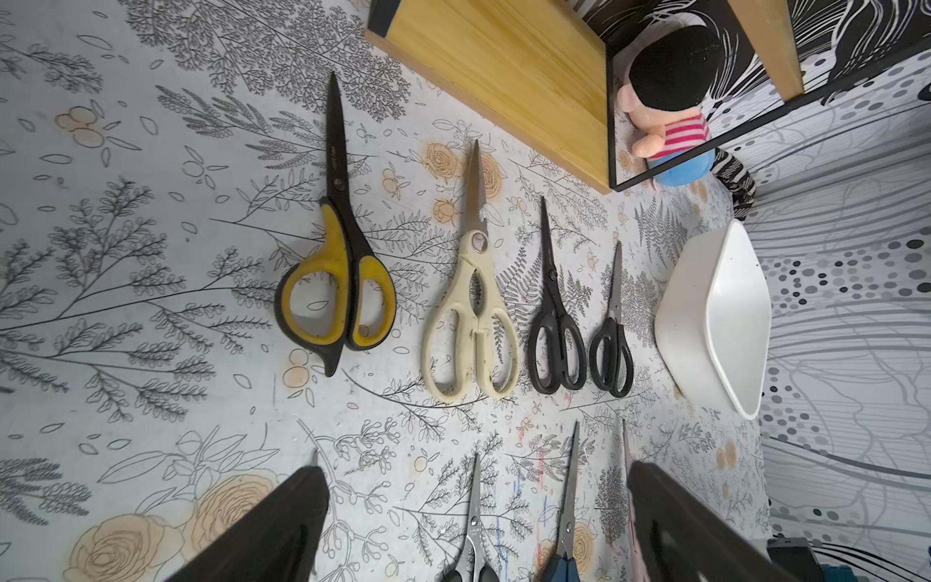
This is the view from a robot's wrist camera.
How far to the left or right of where the gripper is pointing is the black scissors seen at 554,320?
Right: 7.5 centimetres

depth from camera for the black scissors seen at 554,320
Around 29.4 centimetres

